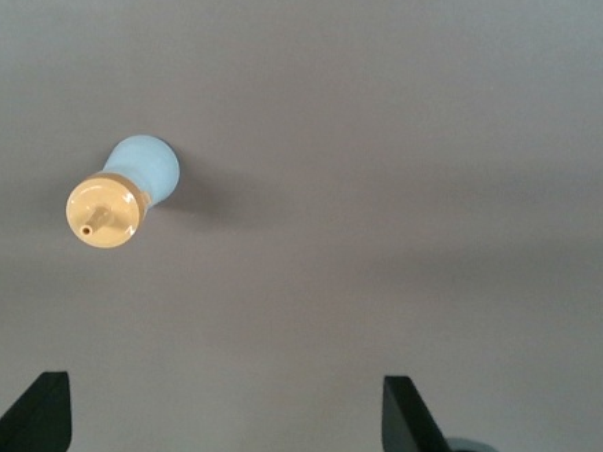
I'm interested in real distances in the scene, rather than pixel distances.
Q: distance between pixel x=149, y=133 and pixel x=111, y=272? Around 15.5 centimeters
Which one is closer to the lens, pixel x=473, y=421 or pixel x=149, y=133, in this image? Pixel x=149, y=133
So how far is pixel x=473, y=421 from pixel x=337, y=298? Around 22.0 centimeters
